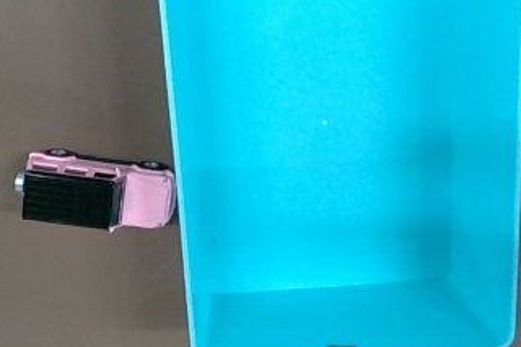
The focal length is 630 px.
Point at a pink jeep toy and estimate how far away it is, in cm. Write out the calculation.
Location: (70, 189)
Opposite edges: (90, 227), (99, 158)
Apparent size = sqrt((99 - 90)^2 + (227 - 158)^2) = 70 px
Real size: about 5.8 cm
Distance from the camera = focal length * real size / apparent size = 630 * 5.8 / 70 = 52.2 cm
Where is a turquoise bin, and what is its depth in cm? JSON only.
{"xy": [344, 51], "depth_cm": 52.2}
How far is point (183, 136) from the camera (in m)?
0.472
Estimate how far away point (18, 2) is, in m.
0.521
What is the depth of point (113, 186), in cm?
50.5
